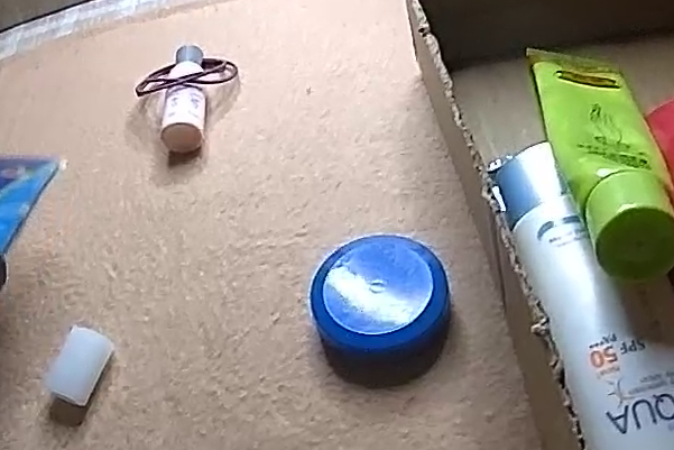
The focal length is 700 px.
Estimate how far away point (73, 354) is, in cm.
26.6
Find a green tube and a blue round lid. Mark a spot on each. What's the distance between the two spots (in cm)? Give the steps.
Green tube: pixel (606, 156), depth ~ 20.5 cm
Blue round lid: pixel (381, 296), depth ~ 24.3 cm
Offset in the image plane ~ 8.4 cm
Depth offset = 24.3 - 20.5 = 3.8 cm
Straight-line distance = sqrt(offset in the image plane**2 + depth offset**2) = sqrt(8.4**2 + 3.8**2) = 9.2 cm
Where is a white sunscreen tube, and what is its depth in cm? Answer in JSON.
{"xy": [628, 380], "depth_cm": 18.1}
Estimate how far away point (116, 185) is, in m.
0.329
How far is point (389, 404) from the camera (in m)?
0.235
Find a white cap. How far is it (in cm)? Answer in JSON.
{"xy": [81, 372], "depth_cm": 26.2}
